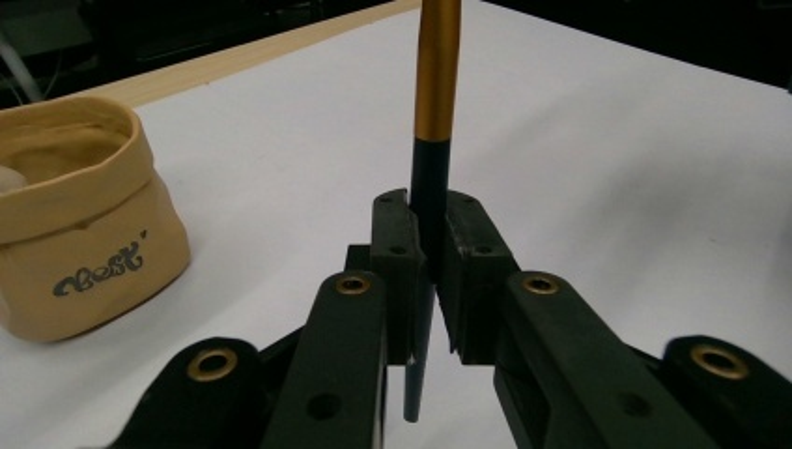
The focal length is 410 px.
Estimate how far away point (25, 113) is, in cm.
17.3
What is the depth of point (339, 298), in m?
0.070
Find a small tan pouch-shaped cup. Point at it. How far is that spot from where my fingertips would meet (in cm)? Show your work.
Where the fingertips would meet: at (432, 231), depth ≈ 11.2 cm
Small tan pouch-shaped cup: at (94, 249), depth ≈ 16.0 cm
Ahead = object depth - fingertip depth = 16.0 - 11.2 = 4.8 cm
Right of the fingertips ≈ -13.0 cm
Down from the fingertips ≈ 0.8 cm
Distance = √(ahead² + right² + down²) = √(4.8² + (-13.0)² + 0.8²) = 13.9 cm
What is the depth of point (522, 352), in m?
0.073
